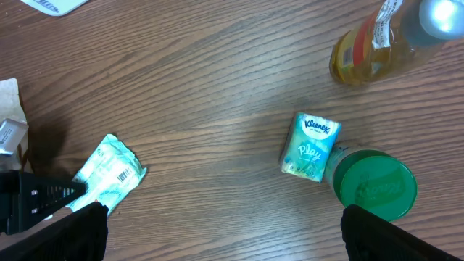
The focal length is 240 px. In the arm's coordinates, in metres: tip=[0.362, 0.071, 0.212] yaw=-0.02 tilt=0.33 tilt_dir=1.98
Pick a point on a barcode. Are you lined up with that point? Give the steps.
Barcode: pixel (349, 51)
Spot straight below the gripper: (254, 135)
Gap right in the image ≈ 0.090 m
Gap up in the image ≈ 0.092 m
Image right, in the arm's axes = (cos(yaw), sin(yaw)) = (cos(-0.02), sin(-0.02)) = (1.000, -0.020)
Image up, in the arm's axes = (-sin(yaw), cos(yaw)) = (0.020, 1.000)
Move = gap right × image right + gap up × image up = 0.090 × (1.000, -0.020) + 0.092 × (0.020, 1.000) = (0.092, 0.090) m
Target = tip + move = (0.362, 0.071) + (0.092, 0.090) = (0.454, 0.161) m
Distance to move = √(0.092² + 0.090²) = 0.129 m
Lined up (within 0.02 m)? 0.129 ≥ 0.02, so no
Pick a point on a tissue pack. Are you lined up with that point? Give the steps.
Tissue pack: pixel (313, 133)
Spot straight below the gripper: (254, 135)
Gap right in the image ≈ 0.068 m
Gap up in the image ≈ 0.009 m
Image right, in the arm's axes = (cos(yaw), sin(yaw)) = (cos(-0.02), sin(-0.02)) = (1.000, -0.020)
Image up, in the arm's axes = (-sin(yaw), cos(yaw)) = (0.020, 1.000)
Move = gap right × image right + gap up × image up = 0.068 × (1.000, -0.020) + 0.009 × (0.020, 1.000) = (0.068, 0.008) m
Target = tip + move = (0.362, 0.071) + (0.068, 0.008) = (0.430, 0.079) m
Distance to move = √(0.068² + 0.008²) = 0.068 m
Lined up (within 0.02 m)? 0.068 ≥ 0.02, so no
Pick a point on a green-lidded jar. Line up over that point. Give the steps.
Green-lidded jar: pixel (371, 180)
Spot straight below the gripper: (254, 135)
Gap right in the image ≈ 0.112 m
Gap up in the image ≈ -0.027 m
Image right, in the arm's axes = (cos(yaw), sin(yaw)) = (cos(-0.02), sin(-0.02)) = (1.000, -0.020)
Image up, in the arm's axes = (-sin(yaw), cos(yaw)) = (0.020, 1.000)
Move = gap right × image right + gap up × image up = 0.112 × (1.000, -0.020) + (-0.027) × (0.020, 1.000) = (0.111, -0.029) m
Target = tip + move = (0.362, 0.071) + (0.111, -0.029) = (0.473, 0.042) m
Distance to move = √(0.111² + (-0.029)²) = 0.115 m
Already lined up (within 0.02 m)? 0.115 ≥ 0.02, so no
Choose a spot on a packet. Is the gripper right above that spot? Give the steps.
Packet: pixel (112, 172)
Spot straight below the gripper: (254, 135)
Gap right in the image ≈ -0.200 m
Gap up in the image ≈ -0.059 m
Image right, in the arm's axes = (cos(yaw), sin(yaw)) = (cos(-0.02), sin(-0.02)) = (1.000, -0.020)
Image up, in the arm's axes = (-sin(yaw), cos(yaw)) = (0.020, 1.000)
Move = gap right × image right + gap up × image up = -0.200 × (1.000, -0.020) + (-0.059) × (0.020, 1.000) = (-0.201, -0.055) m
Target = tip + move = (0.362, 0.071) + (-0.201, -0.055) = (0.161, 0.016) m
Distance to move = √((-0.201)² + (-0.055)²) = 0.208 m
Lined up (within 0.02 m)? 0.208 ≥ 0.02, so no
